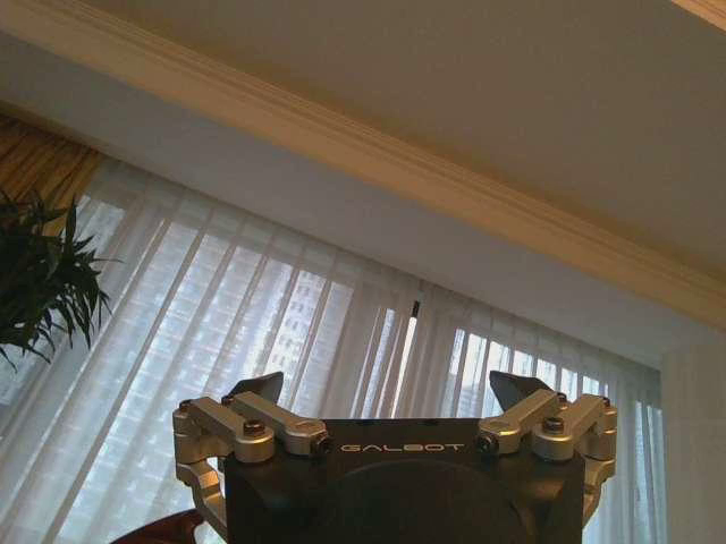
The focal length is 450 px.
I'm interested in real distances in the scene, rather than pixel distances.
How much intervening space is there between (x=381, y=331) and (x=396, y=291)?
270mm

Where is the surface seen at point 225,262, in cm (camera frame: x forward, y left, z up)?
(244.2, 75.7, 7.8)

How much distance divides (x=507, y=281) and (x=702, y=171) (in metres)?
0.916

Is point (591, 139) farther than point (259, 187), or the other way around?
point (259, 187)

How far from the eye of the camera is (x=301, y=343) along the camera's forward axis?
2.410 m

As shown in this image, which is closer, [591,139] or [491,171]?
[591,139]

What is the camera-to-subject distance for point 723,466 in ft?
6.418

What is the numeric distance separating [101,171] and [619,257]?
265.0 centimetres

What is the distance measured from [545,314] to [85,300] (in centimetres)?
223.7

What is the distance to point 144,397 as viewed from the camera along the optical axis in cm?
209.4

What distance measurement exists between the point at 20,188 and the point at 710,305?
10.931 ft

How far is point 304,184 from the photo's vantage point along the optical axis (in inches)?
77.82

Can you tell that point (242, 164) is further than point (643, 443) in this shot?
No

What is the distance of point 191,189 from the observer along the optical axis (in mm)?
2526

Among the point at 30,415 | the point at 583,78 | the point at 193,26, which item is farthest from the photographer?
the point at 30,415

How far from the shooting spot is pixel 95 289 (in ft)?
5.532

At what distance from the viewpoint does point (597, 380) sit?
2.874 m

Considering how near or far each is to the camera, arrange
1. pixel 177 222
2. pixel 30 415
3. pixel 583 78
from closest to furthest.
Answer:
pixel 583 78
pixel 30 415
pixel 177 222

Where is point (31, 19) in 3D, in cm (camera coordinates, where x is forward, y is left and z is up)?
(165.4, 123.7, 95.7)

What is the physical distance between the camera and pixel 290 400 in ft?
7.467

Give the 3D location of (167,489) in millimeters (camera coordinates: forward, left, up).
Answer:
(1987, 881, -958)

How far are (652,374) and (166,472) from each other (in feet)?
9.940

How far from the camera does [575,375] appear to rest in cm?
284.4
